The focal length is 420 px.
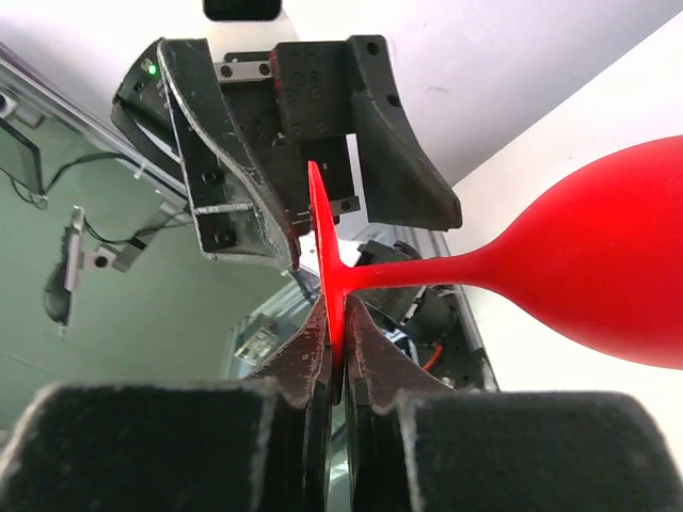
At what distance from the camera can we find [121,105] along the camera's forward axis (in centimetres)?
26.1

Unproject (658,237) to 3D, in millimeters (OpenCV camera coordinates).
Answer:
(89, -5, 117)

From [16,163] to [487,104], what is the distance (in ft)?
2.406

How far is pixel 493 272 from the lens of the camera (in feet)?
0.454

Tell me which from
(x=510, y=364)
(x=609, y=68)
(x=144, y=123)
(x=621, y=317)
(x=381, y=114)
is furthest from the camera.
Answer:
(x=609, y=68)

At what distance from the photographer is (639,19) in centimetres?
58.5

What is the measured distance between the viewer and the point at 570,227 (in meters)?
0.129

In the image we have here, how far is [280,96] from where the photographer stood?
22.0 cm

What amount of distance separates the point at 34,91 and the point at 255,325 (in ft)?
1.772

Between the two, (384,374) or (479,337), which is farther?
(479,337)

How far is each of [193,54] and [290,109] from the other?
0.176 ft

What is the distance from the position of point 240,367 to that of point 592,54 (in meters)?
0.818

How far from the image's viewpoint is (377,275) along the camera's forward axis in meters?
0.137

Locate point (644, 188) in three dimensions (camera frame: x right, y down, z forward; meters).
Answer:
(0.089, -0.020, 0.122)

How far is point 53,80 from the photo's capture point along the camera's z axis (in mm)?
597

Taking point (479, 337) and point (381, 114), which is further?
point (479, 337)

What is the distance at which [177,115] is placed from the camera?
0.189 meters

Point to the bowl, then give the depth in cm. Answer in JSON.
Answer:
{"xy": [608, 267], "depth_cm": 12.3}
